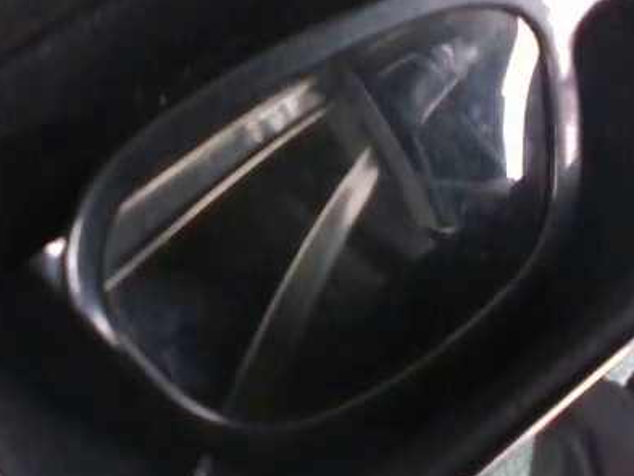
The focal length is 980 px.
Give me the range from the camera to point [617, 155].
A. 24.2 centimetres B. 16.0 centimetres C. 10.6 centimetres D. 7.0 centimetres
C. 10.6 centimetres
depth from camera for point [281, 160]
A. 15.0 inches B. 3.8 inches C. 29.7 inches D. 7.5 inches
B. 3.8 inches
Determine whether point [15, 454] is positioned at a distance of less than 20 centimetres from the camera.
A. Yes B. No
A. Yes
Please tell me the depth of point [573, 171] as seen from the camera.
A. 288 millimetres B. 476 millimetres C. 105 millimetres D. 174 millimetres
C. 105 millimetres
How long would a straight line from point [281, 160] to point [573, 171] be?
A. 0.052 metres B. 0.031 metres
B. 0.031 metres
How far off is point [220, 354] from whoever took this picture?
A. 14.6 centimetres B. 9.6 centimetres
B. 9.6 centimetres
